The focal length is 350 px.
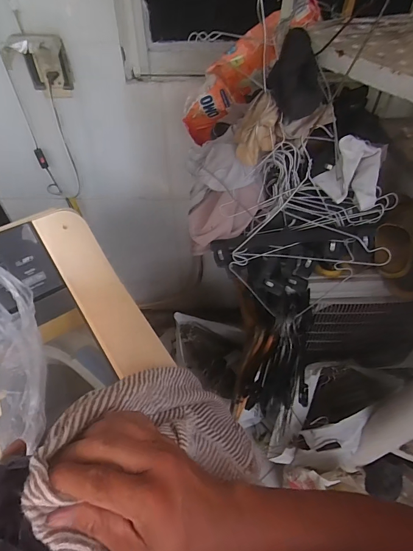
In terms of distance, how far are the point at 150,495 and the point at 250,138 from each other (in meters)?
0.521

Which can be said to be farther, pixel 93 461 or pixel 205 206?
pixel 205 206

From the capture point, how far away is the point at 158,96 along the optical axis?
954 mm

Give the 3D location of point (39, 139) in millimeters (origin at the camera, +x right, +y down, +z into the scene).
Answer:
(-464, -376, 962)

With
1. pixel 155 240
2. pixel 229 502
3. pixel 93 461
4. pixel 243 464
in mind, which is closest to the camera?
pixel 93 461

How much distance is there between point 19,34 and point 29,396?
0.813 metres

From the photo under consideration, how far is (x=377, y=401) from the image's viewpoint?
3.549 ft

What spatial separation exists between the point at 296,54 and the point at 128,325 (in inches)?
20.27

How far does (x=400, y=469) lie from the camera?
1136 millimetres

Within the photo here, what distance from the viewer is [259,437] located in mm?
1259

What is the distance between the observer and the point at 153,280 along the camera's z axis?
1.438 meters

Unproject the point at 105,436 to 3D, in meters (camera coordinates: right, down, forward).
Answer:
(-0.072, 0.114, 0.246)

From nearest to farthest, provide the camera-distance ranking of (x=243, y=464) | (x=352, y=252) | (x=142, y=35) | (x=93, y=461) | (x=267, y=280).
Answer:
1. (x=93, y=461)
2. (x=243, y=464)
3. (x=352, y=252)
4. (x=267, y=280)
5. (x=142, y=35)

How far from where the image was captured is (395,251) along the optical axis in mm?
866

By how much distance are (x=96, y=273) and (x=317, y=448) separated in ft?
2.785

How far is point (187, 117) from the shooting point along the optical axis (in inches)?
32.38

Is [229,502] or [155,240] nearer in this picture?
[229,502]

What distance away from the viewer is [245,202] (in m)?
0.652

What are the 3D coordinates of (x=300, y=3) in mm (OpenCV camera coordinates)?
(189, -547, 698)

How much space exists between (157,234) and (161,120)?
1.377ft

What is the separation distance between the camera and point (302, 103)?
0.574 meters

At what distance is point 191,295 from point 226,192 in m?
0.855

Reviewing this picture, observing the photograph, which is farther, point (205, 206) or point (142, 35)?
point (142, 35)
